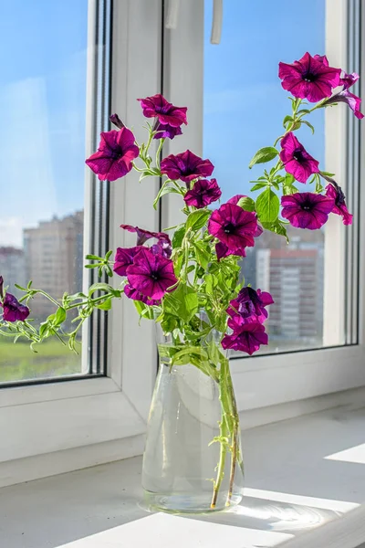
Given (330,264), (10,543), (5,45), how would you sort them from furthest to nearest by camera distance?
(330,264) → (5,45) → (10,543)

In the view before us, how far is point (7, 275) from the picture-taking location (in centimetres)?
98

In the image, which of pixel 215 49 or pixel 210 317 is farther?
pixel 215 49

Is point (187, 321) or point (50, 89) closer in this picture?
point (187, 321)

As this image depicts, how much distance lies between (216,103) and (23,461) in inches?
28.0

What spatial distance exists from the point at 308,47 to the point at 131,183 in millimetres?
663

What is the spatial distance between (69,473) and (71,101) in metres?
0.53

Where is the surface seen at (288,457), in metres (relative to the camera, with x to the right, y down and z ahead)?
(0.16, 0.28, 1.13)

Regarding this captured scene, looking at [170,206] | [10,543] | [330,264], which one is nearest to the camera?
[10,543]

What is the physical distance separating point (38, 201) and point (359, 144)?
0.91 metres

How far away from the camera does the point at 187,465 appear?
817 mm

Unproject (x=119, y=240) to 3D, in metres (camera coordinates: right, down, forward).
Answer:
(-0.09, -0.05, 1.08)

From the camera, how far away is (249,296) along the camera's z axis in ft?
2.65

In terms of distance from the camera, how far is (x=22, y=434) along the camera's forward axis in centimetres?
94

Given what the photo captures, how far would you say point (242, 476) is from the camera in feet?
2.82

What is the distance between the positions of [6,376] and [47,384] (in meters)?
0.06

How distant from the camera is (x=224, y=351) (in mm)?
854

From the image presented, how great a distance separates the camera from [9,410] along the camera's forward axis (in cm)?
93

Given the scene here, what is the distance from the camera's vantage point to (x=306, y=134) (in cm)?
155

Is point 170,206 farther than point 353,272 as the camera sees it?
No

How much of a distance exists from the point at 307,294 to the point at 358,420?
0.29m

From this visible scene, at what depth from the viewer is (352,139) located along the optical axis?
1.65 metres

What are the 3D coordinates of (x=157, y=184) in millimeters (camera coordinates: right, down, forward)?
(-39, -139, 1142)
